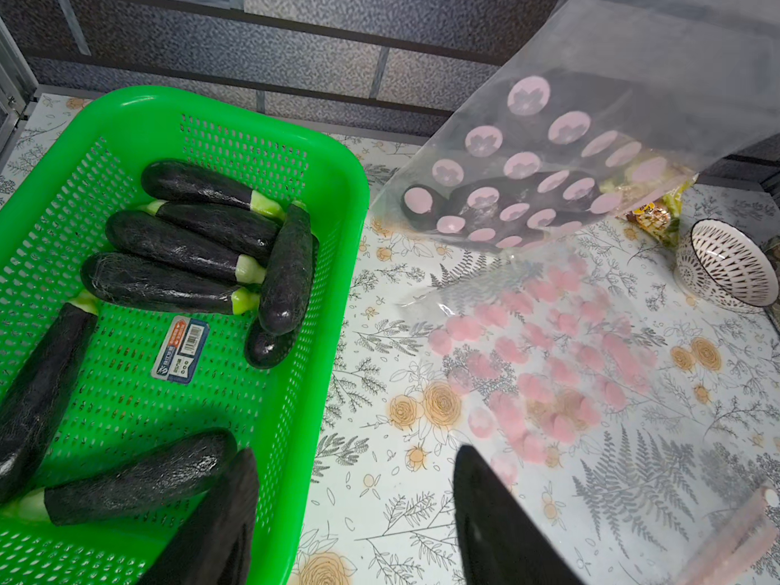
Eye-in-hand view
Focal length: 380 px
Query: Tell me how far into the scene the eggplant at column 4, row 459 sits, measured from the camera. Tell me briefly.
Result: 250 millimeters from the camera.
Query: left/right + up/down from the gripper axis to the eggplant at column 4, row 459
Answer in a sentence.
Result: It's 231 millimeters left and 142 millimeters down in the gripper's frame.
